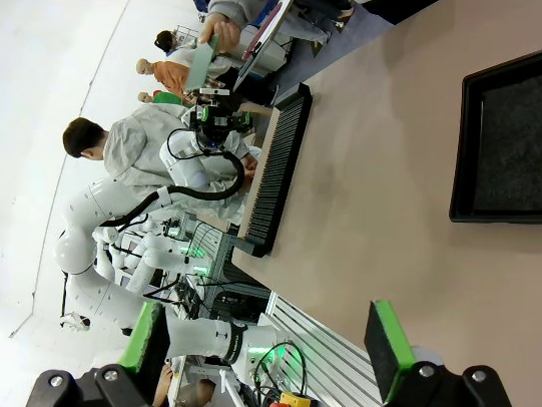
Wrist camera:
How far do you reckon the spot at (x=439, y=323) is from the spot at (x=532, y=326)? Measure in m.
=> Roughly 0.13 m
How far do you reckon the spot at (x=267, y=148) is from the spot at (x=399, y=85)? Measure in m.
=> Roughly 0.63 m
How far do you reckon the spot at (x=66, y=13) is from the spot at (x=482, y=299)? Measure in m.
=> Roughly 5.79 m
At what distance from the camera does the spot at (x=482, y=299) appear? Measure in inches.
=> Roughly 13 in
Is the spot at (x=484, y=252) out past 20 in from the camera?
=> No
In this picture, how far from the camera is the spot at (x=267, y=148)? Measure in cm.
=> Roughly 117 cm
